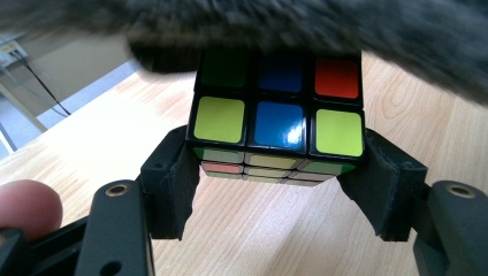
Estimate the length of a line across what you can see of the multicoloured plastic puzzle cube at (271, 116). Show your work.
Actual size ≈ 5.9 cm
Opposite edges: (190, 114), (363, 120)
Size in pixels = √((363 - 190)² + (120 - 114)²) = 173 px
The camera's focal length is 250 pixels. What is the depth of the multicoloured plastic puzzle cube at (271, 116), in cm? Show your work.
Distance = focal length · actual size / size in pixels = 250 · 5.9 / 173 = 8.5 cm
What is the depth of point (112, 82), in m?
1.552
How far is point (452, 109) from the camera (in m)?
0.238
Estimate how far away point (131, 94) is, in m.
0.441
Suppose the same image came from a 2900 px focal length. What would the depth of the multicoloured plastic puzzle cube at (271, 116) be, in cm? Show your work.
Distance = focal length · actual size / size in pixels = 2900 · 5.9 / 173 = 98.9 cm
